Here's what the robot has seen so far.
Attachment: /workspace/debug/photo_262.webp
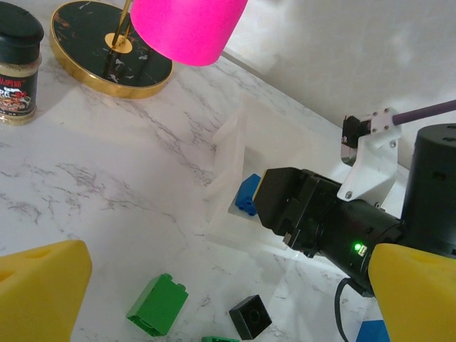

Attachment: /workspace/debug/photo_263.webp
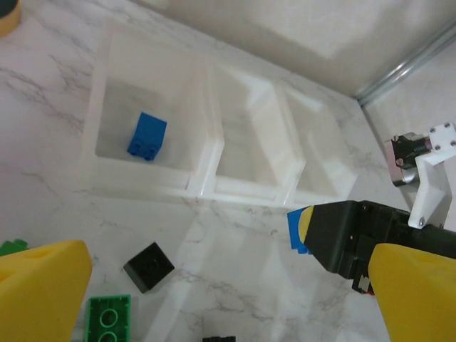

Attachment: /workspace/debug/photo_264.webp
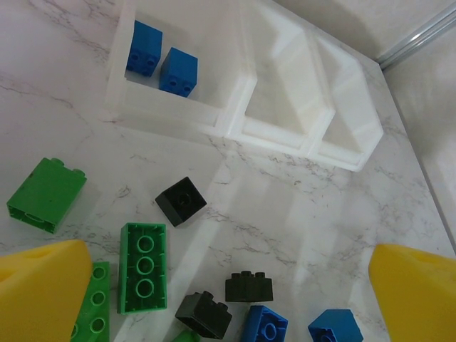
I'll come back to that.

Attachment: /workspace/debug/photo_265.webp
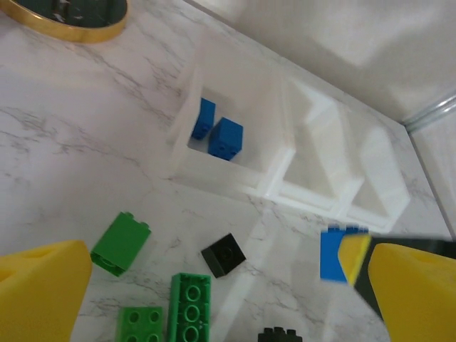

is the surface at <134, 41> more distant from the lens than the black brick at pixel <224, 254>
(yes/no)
yes

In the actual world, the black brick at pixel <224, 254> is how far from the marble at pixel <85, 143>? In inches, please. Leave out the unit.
7.0

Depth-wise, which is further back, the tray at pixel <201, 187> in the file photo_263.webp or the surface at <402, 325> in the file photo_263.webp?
tray at pixel <201, 187> in the file photo_263.webp

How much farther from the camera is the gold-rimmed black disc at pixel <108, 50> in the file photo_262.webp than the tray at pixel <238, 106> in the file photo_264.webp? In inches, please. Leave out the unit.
2.7

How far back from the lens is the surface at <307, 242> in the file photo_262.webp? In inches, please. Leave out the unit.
8.9

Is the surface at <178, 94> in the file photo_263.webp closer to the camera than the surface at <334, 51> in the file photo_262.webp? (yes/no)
yes

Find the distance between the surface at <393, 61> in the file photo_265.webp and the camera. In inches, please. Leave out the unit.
24.5

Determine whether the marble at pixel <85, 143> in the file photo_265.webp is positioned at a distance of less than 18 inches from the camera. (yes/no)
yes

